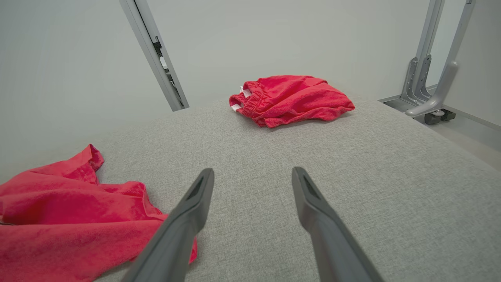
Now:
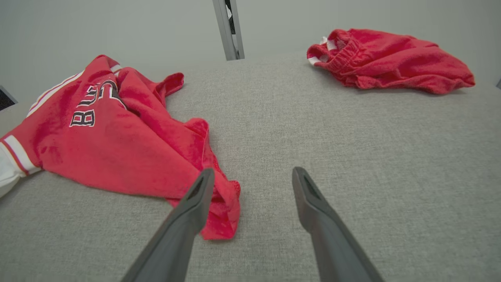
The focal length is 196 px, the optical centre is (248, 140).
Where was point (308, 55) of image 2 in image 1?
[231, 103]
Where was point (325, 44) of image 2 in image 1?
[242, 93]
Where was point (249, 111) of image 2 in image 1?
[181, 162]
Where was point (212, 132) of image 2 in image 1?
[148, 189]
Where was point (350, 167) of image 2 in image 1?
[261, 197]
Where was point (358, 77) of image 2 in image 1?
[265, 119]
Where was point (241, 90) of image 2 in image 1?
[175, 143]
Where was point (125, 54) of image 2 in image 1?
[63, 119]
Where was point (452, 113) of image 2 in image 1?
[338, 134]
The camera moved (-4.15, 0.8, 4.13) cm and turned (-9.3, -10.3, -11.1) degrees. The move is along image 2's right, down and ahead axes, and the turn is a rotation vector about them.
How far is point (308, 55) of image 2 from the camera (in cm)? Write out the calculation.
Same point in image 1: (231, 103)
Lens distortion: small
Without the rotation = (231, 103) rotated by (9.3, 10.3, 11.1) degrees = (277, 69)
Disparity in x = 277 − 308 = -31 px
Pixels from centre = 277 − 248 = 29 px
Depth = (focal length × move right − pixels from centre × move ahead) / disparity = (196 × (-4.15) − 29 × 4.13) / (-31) = (-813.4 − 119.77) / (-31) = -933.17 / (-31) = 30.1 cm
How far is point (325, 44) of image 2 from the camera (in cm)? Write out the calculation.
Same point in image 1: (242, 93)
Lens distortion: small
Without the rotation = (242, 93) rotated by (9.3, 10.3, 11.1) degrees = (291, 60)
Disparity in x = 291 − 325 = -34 px
Pixels from centre = 291 − 248 = 43 px
Depth = (focal length × move right − pixels from centre × move ahead) / disparity = (196 × (-4.15) − 43 × 4.13) / (-34) = (-813.4 − 177.59) / (-34) = -990.99 / (-34) = 29.1 cm
